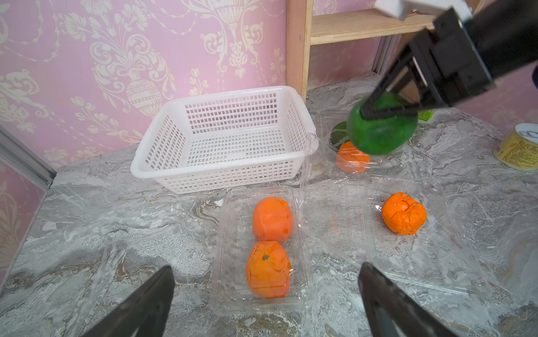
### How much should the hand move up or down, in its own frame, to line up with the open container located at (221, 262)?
Move 0.197 m down.

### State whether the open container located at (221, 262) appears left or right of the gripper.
Left.

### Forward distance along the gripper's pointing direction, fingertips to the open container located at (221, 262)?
About 0.157 m, forward only.

